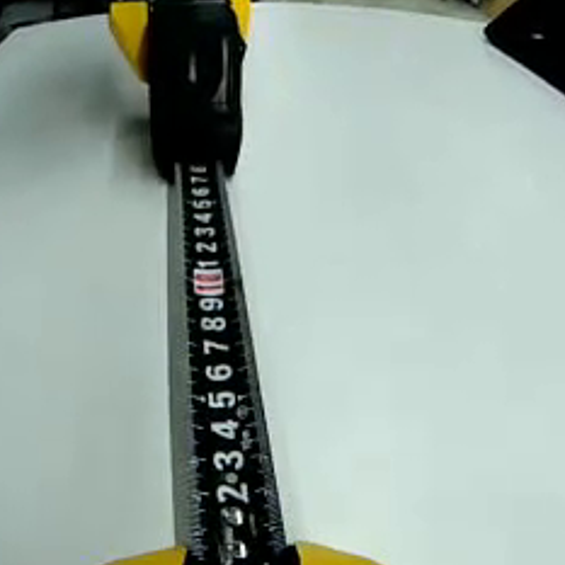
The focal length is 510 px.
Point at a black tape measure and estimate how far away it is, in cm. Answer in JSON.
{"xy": [231, 520], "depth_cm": 11.7}
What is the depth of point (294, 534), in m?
0.128
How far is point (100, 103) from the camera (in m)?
0.316
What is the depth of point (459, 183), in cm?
25.7
